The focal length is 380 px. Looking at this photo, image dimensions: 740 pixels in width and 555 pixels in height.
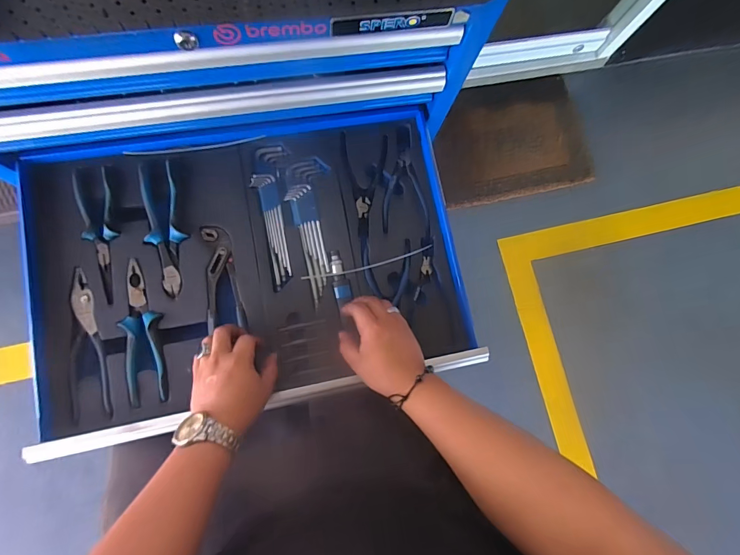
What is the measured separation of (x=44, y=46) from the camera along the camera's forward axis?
350mm

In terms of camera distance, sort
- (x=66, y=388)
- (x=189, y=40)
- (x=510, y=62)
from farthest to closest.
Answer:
1. (x=510, y=62)
2. (x=66, y=388)
3. (x=189, y=40)

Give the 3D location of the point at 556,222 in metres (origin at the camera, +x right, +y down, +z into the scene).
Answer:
(0.716, -0.211, 1.470)

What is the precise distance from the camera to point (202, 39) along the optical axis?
378mm

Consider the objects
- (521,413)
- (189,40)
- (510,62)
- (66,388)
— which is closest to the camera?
(189,40)

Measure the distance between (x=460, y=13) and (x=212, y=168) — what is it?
1.279 feet

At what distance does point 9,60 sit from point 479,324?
4.392 feet

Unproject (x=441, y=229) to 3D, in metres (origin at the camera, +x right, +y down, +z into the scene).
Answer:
(0.112, -0.075, 0.596)

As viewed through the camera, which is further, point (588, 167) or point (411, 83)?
point (588, 167)

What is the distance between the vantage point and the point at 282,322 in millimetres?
561

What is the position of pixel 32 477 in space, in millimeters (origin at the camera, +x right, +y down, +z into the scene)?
(-1026, 608, 1165)

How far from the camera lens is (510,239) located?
1.38m

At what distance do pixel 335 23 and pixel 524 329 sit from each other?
121.0cm

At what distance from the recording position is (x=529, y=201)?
1.44m

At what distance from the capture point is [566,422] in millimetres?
1354

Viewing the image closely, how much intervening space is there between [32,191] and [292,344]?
16.40 inches

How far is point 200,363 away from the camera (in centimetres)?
47.1

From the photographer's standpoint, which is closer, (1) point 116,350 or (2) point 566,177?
(1) point 116,350

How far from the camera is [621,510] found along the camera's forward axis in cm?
31.8

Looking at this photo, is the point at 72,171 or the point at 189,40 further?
the point at 72,171

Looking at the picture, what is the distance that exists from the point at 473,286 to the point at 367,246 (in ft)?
3.06

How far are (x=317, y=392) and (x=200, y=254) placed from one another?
0.26 metres

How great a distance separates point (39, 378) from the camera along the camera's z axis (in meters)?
0.50
